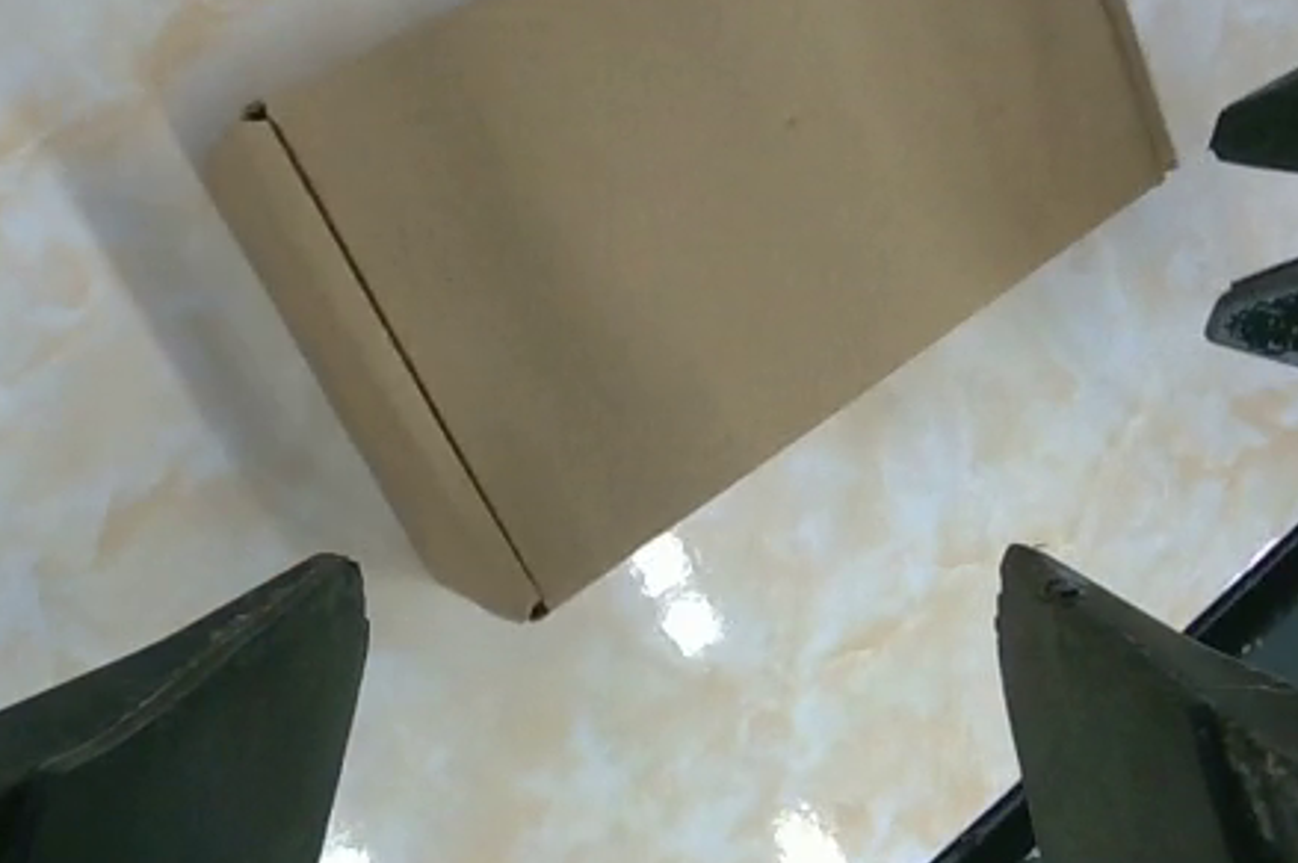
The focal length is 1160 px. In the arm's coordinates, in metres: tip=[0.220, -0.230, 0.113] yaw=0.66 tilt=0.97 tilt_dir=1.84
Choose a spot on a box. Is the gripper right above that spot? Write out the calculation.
Box: at (583, 240)
Going straight down, the gripper lands at: (540, 550)
Gap right in the image ≈ 0.007 m
Gap up in the image ≈ 0.051 m
Image right, in the arm's axes = (cos(yaw), sin(yaw)) = (cos(0.66), sin(0.66)) = (0.790, 0.613)
Image up, in the arm's axes = (-sin(yaw), cos(yaw)) = (-0.613, 0.790)
Move = gap right × image right + gap up × image up = 0.007 × (0.790, 0.613) + 0.051 × (-0.613, 0.790) = (-0.026, 0.045) m
New position = tip + move = (0.220, -0.230) + (-0.026, 0.045) = (0.194, -0.185) m
Distance to move = √((-0.026)² + 0.045²) = 0.052 m
Lined up (within 0.02 m)? 0.052 ≥ 0.02, so no
